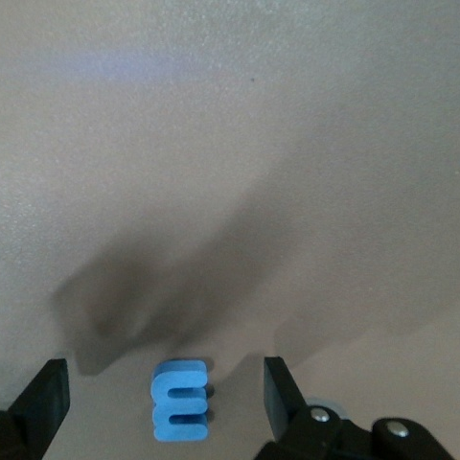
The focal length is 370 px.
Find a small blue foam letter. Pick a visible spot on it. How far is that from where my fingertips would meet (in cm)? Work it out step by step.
Where the fingertips would meet: at (166, 366), depth ≈ 16.4 cm
Small blue foam letter: at (179, 380), depth ≈ 15.6 cm
Forward = object depth - fingertip depth = 15.6 - 16.4 = -0.8 cm
Right of the fingertips ≈ 0.6 cm
Down from the fingertips ≈ 0.3 cm
Total distance = √(forward² + right² + down²) = √((-0.8)² + 0.6² + 0.3²) = 1.0 cm
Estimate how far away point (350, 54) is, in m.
0.128
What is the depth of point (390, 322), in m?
0.157
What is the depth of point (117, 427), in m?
0.171
